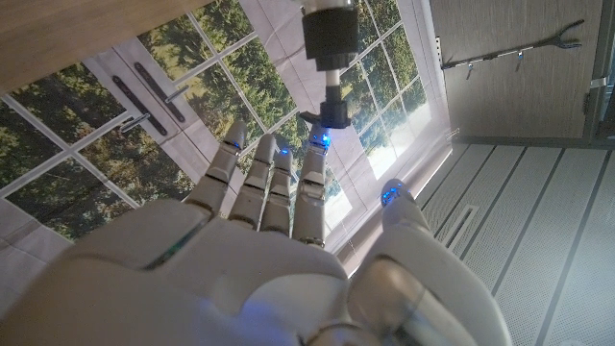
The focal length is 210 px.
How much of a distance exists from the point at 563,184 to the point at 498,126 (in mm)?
614

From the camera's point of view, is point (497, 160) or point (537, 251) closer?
point (537, 251)

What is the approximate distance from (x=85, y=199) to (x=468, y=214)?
184.8cm

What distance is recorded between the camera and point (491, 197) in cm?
147.2

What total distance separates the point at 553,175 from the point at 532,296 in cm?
80.9

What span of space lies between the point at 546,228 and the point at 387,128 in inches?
45.45

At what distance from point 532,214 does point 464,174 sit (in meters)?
0.531

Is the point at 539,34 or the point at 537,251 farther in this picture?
the point at 539,34

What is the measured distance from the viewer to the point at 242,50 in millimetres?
513

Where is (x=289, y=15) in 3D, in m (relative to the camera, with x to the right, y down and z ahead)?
(-0.056, -0.396, 0.558)

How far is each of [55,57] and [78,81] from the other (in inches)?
2.44

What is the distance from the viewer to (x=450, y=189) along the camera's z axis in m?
1.694

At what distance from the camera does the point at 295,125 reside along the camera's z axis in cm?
61.6

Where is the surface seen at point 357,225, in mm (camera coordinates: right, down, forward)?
(177, 156, 813)

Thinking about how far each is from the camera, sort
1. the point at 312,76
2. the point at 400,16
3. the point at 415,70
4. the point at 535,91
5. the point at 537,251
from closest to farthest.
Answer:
the point at 312,76
the point at 400,16
the point at 415,70
the point at 537,251
the point at 535,91

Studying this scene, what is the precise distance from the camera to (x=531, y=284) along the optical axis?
1038 millimetres

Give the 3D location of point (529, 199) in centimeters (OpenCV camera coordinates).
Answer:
(135.6, 10.6, 133.2)

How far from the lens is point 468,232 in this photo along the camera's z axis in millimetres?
1384

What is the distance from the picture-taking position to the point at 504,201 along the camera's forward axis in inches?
55.39

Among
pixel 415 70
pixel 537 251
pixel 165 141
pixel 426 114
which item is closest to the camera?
pixel 165 141

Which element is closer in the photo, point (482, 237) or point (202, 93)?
point (202, 93)

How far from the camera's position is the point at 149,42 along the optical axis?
1.384 ft

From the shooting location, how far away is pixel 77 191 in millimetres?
406
